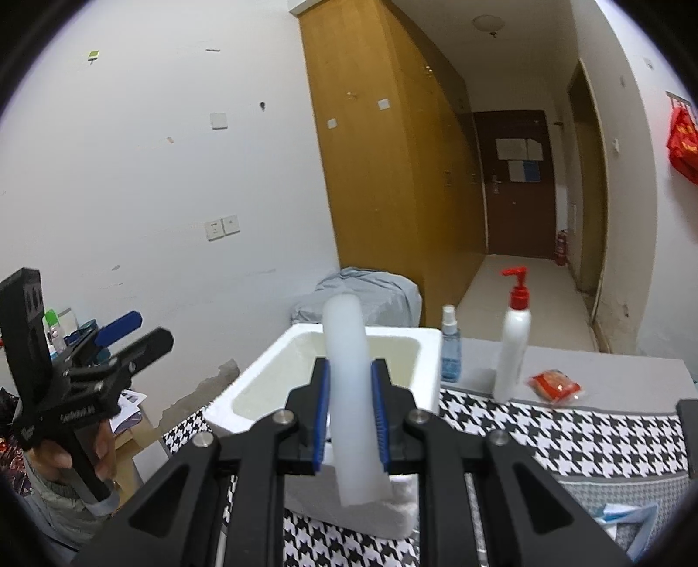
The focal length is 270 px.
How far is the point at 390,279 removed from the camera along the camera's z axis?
1.501m

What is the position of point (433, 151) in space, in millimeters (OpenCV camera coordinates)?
(549, -945, 1501)

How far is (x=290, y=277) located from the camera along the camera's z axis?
1462mm

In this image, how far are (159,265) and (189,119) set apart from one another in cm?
66.9

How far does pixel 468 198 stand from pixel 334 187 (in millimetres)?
1516

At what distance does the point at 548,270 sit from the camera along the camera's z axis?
8.394 feet

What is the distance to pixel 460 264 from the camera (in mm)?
2195

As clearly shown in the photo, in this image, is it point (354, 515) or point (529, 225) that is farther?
point (529, 225)

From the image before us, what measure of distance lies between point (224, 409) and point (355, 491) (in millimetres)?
153

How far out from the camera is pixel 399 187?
1.329 m

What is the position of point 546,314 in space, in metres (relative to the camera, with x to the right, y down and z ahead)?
(1.638, 0.148, 1.779)

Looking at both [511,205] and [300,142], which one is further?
[511,205]

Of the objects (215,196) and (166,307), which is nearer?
(166,307)

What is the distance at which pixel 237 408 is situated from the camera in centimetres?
20.8

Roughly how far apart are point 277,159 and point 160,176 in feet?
2.139

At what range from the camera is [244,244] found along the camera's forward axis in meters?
1.198

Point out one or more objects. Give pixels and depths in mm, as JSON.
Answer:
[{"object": "white foam tube", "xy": [347, 348], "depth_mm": 126}, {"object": "white pump bottle", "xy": [515, 348], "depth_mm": 293}, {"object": "box", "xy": [258, 386], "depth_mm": 238}, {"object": "small spray bottle", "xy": [449, 348], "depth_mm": 396}, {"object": "red packet", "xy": [554, 386], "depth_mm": 298}]

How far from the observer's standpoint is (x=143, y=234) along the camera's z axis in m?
0.800
